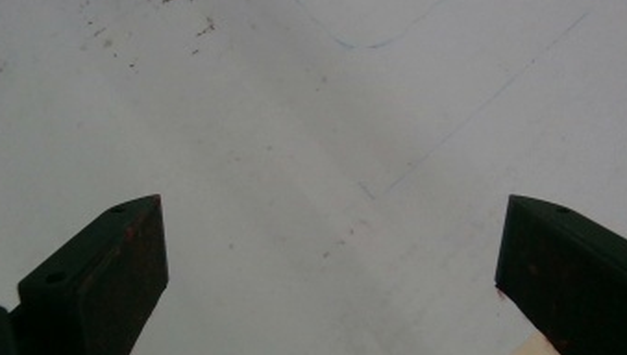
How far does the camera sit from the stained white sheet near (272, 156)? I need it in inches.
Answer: Roughly 10.9in
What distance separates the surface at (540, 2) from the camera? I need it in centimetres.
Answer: Roughly 31.4cm
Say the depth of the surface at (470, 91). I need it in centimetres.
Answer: Roughly 29.6cm
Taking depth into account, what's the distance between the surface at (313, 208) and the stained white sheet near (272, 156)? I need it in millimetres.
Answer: Roughly 45mm
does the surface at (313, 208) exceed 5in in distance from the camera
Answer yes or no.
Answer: Yes
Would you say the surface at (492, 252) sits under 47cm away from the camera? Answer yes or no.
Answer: Yes
